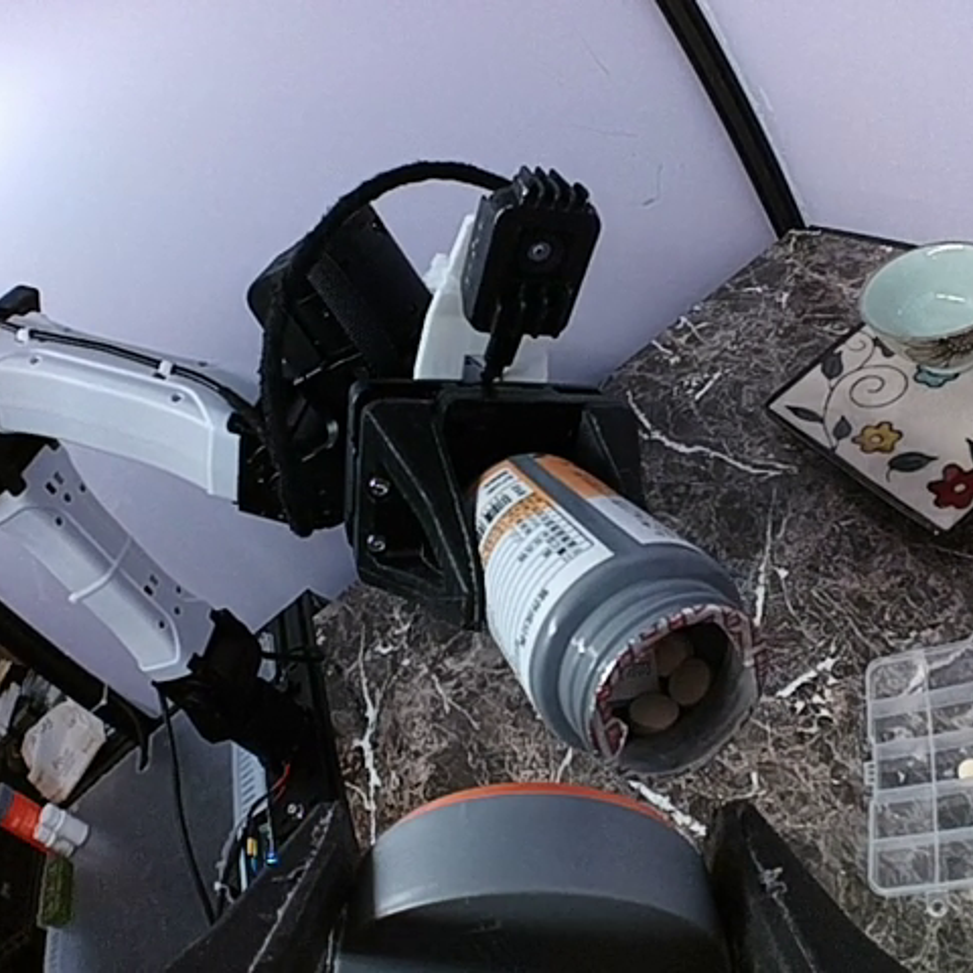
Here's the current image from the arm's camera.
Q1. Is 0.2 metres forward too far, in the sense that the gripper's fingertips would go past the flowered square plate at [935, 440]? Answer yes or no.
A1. no

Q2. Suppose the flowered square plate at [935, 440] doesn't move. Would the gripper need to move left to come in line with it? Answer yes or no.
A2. no

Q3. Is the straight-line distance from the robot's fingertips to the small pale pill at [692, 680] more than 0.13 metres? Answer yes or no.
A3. no

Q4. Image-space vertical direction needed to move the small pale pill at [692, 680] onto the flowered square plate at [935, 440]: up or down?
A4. up

